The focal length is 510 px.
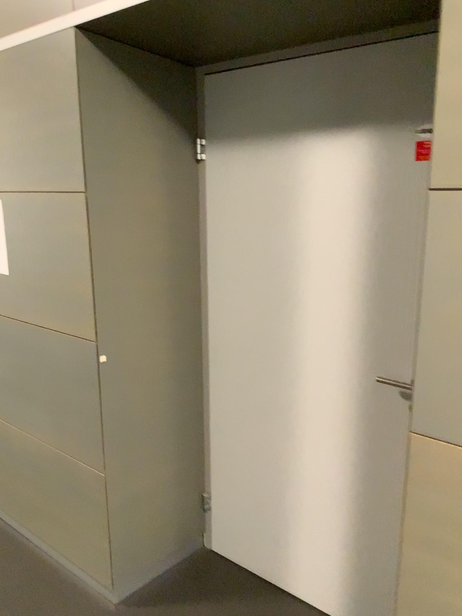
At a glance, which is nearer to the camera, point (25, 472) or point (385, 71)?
point (385, 71)

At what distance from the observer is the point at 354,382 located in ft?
5.67

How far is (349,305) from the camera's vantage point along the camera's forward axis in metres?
1.69

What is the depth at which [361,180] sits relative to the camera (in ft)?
5.18

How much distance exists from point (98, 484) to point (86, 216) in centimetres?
100

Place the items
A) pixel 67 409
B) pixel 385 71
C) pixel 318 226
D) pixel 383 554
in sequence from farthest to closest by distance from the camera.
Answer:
pixel 67 409
pixel 383 554
pixel 318 226
pixel 385 71

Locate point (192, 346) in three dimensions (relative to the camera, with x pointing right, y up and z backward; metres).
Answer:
(-0.16, -0.16, -2.11)

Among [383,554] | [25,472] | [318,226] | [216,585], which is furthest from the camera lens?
[25,472]

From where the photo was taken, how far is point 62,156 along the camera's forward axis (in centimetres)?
171

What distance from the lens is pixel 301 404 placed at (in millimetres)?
1882

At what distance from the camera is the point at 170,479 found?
2.15 m

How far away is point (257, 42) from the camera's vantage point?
1.63 metres

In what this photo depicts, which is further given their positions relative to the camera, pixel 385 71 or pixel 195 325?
pixel 195 325

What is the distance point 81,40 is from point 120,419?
1292 mm

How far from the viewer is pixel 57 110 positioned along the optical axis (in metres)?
1.68

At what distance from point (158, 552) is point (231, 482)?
416 millimetres

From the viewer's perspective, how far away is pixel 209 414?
220 centimetres

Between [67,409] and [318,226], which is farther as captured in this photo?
[67,409]

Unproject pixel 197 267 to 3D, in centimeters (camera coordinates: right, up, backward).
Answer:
(-13, 16, -205)

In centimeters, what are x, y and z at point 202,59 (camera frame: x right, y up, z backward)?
(-10, 87, -179)

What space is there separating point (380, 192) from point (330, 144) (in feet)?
0.77

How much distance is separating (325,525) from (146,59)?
1768 mm

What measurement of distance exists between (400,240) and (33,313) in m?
1.39
